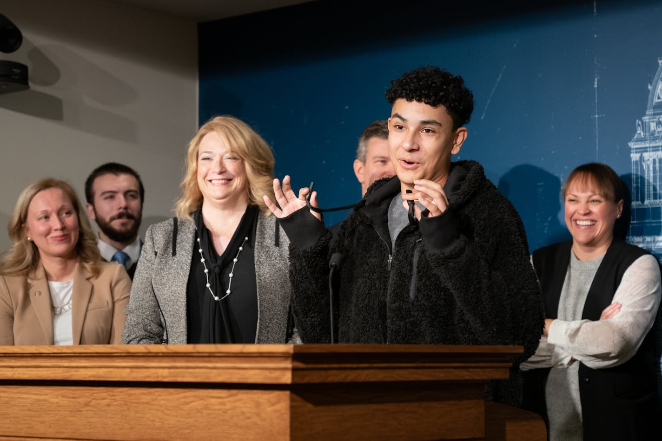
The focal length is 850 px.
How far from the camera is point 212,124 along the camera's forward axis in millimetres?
2764

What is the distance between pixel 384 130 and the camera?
3.75 metres

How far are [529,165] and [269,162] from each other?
74.1 inches

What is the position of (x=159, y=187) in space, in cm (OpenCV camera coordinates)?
(-112, -22, 550)

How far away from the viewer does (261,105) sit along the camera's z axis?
5.44m

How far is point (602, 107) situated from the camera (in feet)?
13.4

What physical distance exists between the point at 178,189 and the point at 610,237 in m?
2.91

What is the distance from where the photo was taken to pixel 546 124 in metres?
4.24

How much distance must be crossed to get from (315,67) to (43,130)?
1649mm

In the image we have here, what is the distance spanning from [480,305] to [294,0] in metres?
3.86

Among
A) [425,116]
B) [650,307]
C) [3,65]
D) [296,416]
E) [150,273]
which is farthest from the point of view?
[3,65]

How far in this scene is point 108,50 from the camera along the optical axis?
5.29 metres

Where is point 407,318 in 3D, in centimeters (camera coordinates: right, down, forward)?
(17, 22, 189)

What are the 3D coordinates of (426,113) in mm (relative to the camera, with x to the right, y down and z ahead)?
(227, -256, 2021)

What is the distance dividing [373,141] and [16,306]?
1.64 metres

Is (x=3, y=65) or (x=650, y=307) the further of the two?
(x=3, y=65)

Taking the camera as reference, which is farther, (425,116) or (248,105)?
(248,105)

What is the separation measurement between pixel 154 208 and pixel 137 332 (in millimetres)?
2970

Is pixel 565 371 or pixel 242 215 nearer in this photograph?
pixel 242 215

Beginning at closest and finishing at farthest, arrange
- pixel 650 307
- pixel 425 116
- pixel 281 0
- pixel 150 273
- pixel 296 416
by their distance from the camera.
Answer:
pixel 296 416 → pixel 425 116 → pixel 150 273 → pixel 650 307 → pixel 281 0

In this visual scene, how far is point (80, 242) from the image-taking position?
3.62 m

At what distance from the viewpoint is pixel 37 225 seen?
3561 mm

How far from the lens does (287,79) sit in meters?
5.34
